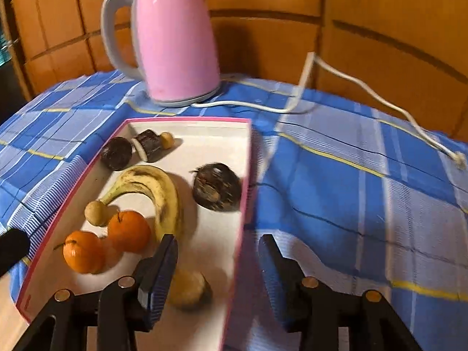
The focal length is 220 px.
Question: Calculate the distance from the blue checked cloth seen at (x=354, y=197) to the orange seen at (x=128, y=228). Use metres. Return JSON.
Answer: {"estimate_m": 0.243}

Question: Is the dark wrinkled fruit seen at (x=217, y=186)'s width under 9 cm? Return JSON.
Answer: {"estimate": true}

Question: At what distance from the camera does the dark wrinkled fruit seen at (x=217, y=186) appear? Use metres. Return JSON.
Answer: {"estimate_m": 0.196}

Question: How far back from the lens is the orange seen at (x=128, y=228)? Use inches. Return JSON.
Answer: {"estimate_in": 6.8}

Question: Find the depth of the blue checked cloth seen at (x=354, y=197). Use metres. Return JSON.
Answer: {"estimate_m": 0.229}

